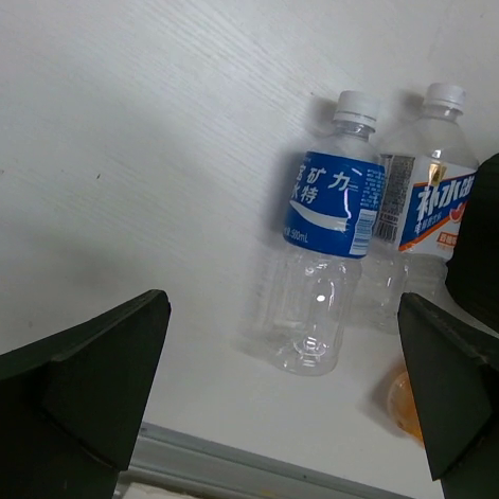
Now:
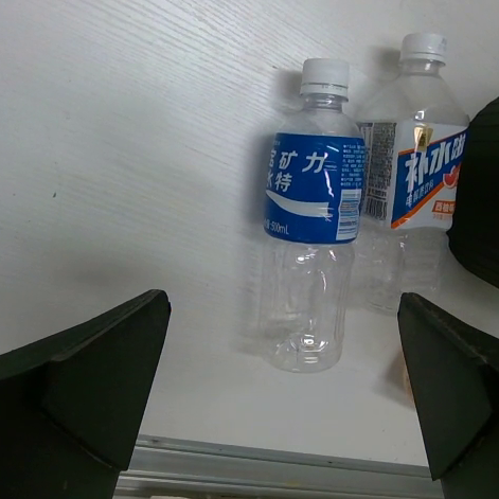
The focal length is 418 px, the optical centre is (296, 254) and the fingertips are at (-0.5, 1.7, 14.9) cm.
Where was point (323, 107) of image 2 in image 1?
[352, 134]
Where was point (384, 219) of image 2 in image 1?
[392, 242]
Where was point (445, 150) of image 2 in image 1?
[455, 188]
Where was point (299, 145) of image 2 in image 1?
[328, 164]
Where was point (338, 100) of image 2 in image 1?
[366, 130]
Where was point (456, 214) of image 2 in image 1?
[456, 247]
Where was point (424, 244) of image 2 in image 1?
[425, 270]
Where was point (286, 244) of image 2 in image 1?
[302, 252]
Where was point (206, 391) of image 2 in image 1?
[200, 385]
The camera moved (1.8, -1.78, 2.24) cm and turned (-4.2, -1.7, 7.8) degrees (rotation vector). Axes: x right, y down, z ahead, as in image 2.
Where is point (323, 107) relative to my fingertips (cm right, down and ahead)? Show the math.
Same point in image 1: (352, 134)
Lens distortion: small
Corrected for the turn = (352, 134) rotated by (4.2, 1.7, -7.8) degrees = (347, 92)
Disparity in x = 347 − 323 = 24 px
Pixels from centre = 347 − 296 = 51 px
Depth = (focal length × move right − pixels from centre × move ahead) ÷ disparity = (418 × 1.8 − 51 × 2.24) ÷ 24 = (752.4 − 114.24) ÷ 24 = 638.16 ÷ 24 = 26.6 cm
Right of the camera = (x − centre x) × depth ÷ focal length = (323 − 296) × 26.6 ÷ 418 = 1.7 cm
Down from the camera = (y − centre y) × depth ÷ focal length = (107 − 254) × 26.6 ÷ 418 = -9.4 cm
From the fingertips = (right, down, depth) − fingertips = (1.7, -9.4, 26.6) − (-0.5, 1.7, 14.9) = (2.2, -11.1, 11.7) cm
Between the fingers? no
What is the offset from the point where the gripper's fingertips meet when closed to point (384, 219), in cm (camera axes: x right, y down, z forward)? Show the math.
Same point in image 1: (392, 242)
Lens distortion: small
Corrected for the turn = (392, 242) rotated by (4.2, 1.7, -7.8) degrees = (401, 197)
Disparity in y = 197 − 219 = -22 px
Pixels from centre = 197 − 254 = -57 px
Depth = (focal length × move down − pixels from centre × move ahead) ÷ disparity = (418 × (-1.78) − (-57) × 2.24) ÷ (-22) = (-744.04 − (-127.68)) ÷ (-22) = -616.36 ÷ (-22) = 28.0 cm
Right of the camera = (x − centre x) × depth ÷ focal length = (384 − 296) × 28.0 ÷ 418 = 5.9 cm
Down from the camera = (y − centre y) × depth ÷ focal length = (219 − 254) × 28.0 ÷ 418 = -2.3 cm
From the fingertips = (right, down, depth) − fingertips = (5.9, -2.3, 28.0) − (-0.5, 1.7, 14.9) = (6.4, -4.0, 13.1) cm
Between the fingers? no
